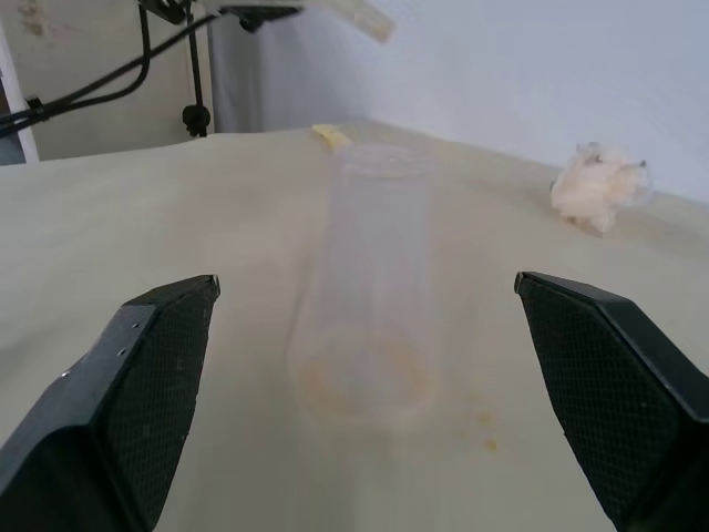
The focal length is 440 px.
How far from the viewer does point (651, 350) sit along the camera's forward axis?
0.211 ft

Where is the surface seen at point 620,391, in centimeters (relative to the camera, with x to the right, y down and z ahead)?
(4.2, 2.0, 6.6)

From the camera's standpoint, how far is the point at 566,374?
0.267ft

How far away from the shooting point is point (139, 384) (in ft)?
0.208

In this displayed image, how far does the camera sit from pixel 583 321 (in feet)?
0.249

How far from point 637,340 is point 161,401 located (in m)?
0.075

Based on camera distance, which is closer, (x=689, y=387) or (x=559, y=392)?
(x=689, y=387)

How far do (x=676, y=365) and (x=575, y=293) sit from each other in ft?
0.070

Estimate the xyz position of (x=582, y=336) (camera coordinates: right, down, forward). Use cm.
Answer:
(4.1, 1.3, 7.6)

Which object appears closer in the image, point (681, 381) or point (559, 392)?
point (681, 381)

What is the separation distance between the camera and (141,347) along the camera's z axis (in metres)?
0.065

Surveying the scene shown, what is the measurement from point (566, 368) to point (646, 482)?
23 mm

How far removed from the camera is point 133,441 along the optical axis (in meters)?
0.062

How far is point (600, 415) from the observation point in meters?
0.071

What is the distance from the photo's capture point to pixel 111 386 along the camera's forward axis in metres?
0.059

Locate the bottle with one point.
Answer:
(371, 277)

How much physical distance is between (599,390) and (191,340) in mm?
73
